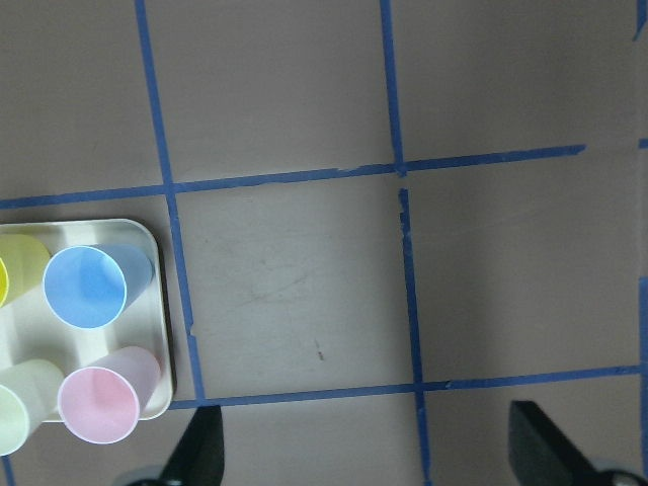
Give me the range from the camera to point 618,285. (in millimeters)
Around 486 millimeters.
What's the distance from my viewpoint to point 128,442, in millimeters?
Around 524 millimeters.
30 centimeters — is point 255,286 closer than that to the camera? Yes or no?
No.
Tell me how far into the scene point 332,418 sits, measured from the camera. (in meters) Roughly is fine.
Around 0.52 meters.
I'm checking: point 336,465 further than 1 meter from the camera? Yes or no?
No.
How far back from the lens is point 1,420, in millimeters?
Around 441 millimeters.
